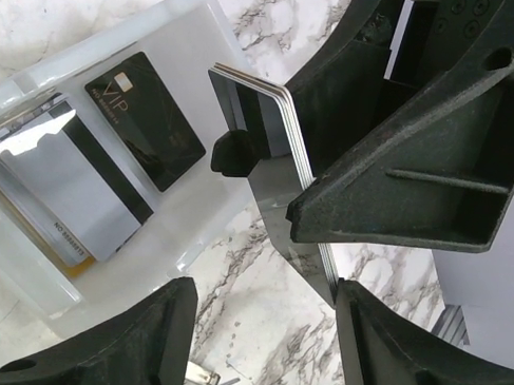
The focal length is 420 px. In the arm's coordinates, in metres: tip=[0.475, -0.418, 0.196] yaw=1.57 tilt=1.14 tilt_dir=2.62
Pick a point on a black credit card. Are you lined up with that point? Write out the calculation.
Black credit card: pixel (130, 94)
Spot straight below the gripper: (86, 273)
Gap right in the picture ≈ 0.028 m
Gap up in the picture ≈ 0.121 m
Picture right, in the arm's axes = (cos(yaw), sin(yaw)) = (cos(1.57), sin(1.57)) = (0.001, 1.000)
Picture up, in the arm's axes = (-sin(yaw), cos(yaw)) = (-1.000, 0.001)
Move = gap right * picture right + gap up * picture up = 0.028 * (0.001, 1.000) + 0.121 * (-1.000, 0.001) = (-0.121, 0.028) m
Target = tip + move = (0.475, -0.418) + (-0.121, 0.028) = (0.354, -0.390) m
Distance to move = sqrt((-0.121)^2 + 0.028^2) = 0.124 m
Lined up (within 0.02 m)? 0.124 >= 0.02, so no
